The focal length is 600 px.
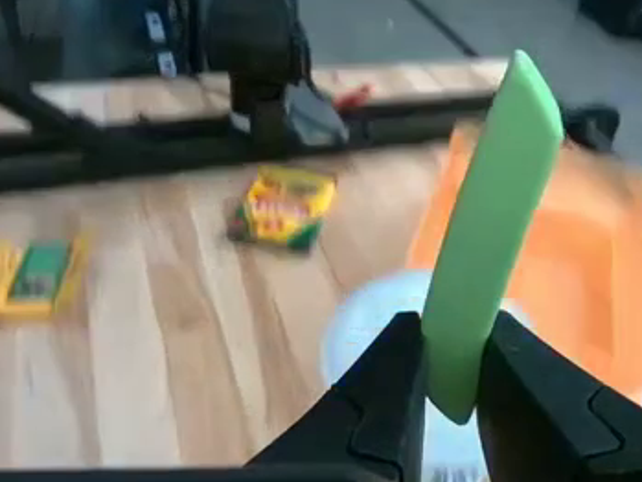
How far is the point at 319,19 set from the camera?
2.980m

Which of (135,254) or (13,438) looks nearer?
(13,438)

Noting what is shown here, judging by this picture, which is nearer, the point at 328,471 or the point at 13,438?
the point at 328,471

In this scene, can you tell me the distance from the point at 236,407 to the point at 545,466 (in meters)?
0.355

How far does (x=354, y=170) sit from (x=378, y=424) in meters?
0.555

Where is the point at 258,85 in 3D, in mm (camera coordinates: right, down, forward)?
(-56, -145, 574)

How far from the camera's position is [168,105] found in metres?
0.676

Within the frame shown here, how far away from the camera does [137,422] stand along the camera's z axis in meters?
0.393

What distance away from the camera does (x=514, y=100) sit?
0.080m

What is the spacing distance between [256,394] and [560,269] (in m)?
0.288

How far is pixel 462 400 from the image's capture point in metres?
0.093

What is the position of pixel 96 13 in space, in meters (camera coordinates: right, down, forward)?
(-0.872, -0.896, 2.496)

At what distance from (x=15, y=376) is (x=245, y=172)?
0.270 metres

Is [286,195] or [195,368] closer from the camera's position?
[195,368]

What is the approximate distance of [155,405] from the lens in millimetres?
402

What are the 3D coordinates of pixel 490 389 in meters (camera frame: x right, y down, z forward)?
(0.026, 0.022, 0.088)

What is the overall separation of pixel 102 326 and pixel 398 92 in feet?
1.466

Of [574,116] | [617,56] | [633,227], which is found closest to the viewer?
[633,227]

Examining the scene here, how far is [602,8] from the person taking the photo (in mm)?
3197

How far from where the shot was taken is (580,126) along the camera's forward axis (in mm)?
681

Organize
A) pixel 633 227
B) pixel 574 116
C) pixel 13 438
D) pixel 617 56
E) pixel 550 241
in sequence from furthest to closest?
pixel 617 56, pixel 574 116, pixel 550 241, pixel 633 227, pixel 13 438

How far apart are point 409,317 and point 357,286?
388 mm

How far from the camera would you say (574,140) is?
0.684 meters
